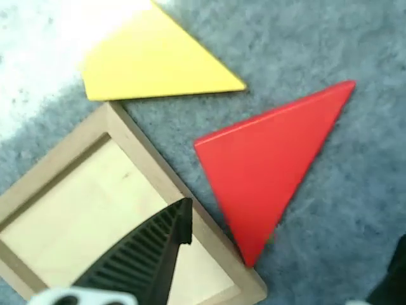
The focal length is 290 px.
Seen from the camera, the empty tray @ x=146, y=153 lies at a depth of 129mm.
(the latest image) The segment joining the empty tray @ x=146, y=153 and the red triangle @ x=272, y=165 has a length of 56mm.
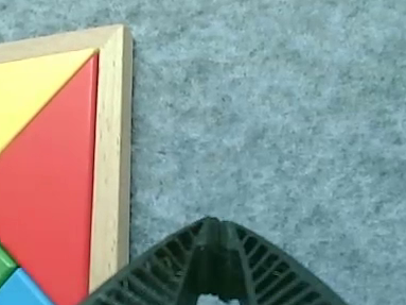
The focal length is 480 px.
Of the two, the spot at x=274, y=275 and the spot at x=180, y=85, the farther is the spot at x=180, y=85.
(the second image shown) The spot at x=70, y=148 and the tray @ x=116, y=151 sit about 17mm from each other.
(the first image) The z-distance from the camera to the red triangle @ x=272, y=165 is 122mm.
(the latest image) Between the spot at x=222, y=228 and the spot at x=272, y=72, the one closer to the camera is the spot at x=222, y=228.
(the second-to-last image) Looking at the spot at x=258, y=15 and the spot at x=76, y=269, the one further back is the spot at x=76, y=269.
